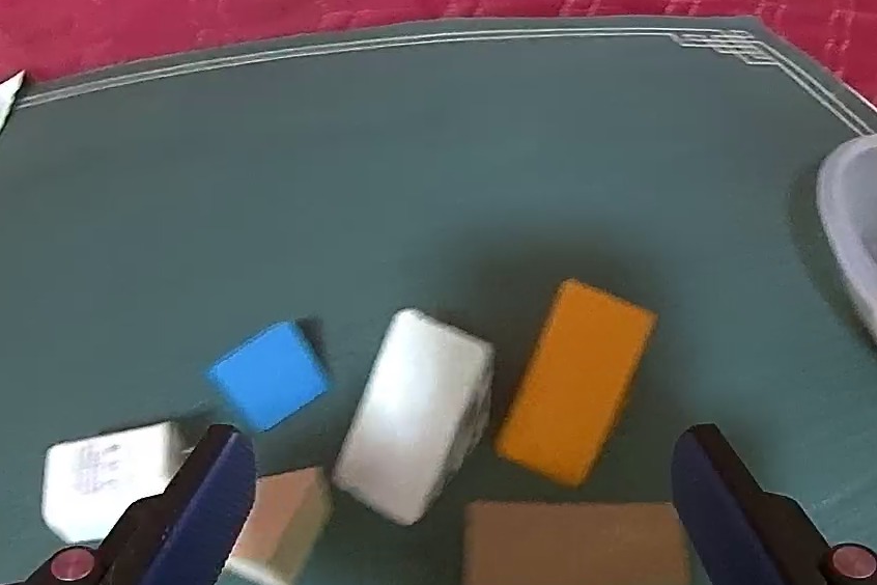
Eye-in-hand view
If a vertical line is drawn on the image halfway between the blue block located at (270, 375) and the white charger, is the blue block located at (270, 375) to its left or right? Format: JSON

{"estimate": "right"}

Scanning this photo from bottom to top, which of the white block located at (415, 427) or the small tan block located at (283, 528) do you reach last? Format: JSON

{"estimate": "the white block"}

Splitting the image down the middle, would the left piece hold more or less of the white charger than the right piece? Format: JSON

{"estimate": "more"}

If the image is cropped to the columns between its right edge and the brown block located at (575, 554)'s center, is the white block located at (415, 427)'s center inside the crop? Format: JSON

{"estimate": "no"}

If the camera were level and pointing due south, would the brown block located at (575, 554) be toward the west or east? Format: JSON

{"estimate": "west"}

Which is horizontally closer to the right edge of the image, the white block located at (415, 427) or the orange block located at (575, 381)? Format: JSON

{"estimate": "the orange block"}

